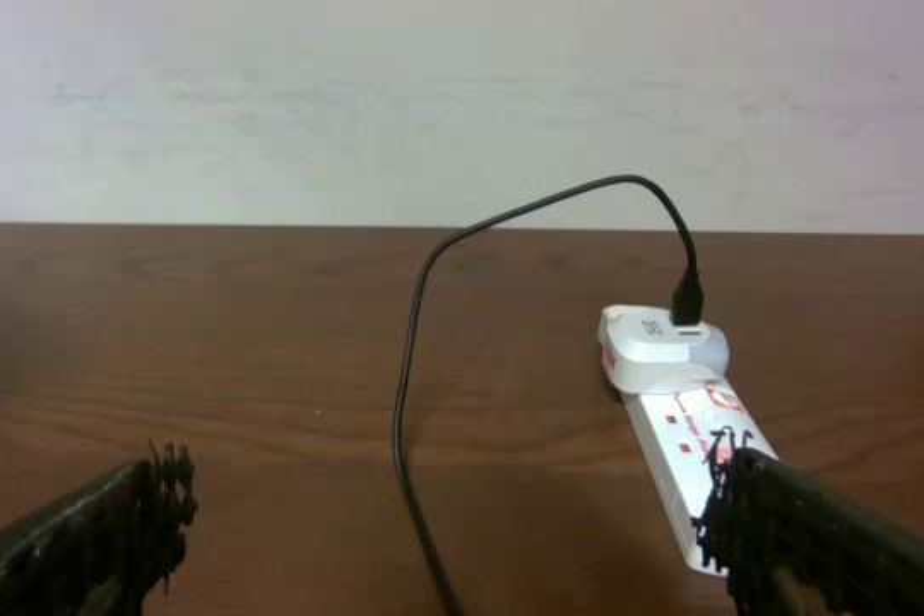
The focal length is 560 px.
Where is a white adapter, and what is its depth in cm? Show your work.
Pixel: (666, 360)
Opposite edges: (642, 448), (743, 406)
Size in pixels = sqrt((743 - 642)^2 + (448 - 406)^2) = 109 px
True size ≈ 6.1 cm
Distance from the camera = focal length * true size / size in pixels = 560 * 6.1 / 109 = 31.3 cm
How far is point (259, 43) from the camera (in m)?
0.538
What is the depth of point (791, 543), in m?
0.071
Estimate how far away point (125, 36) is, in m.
0.541
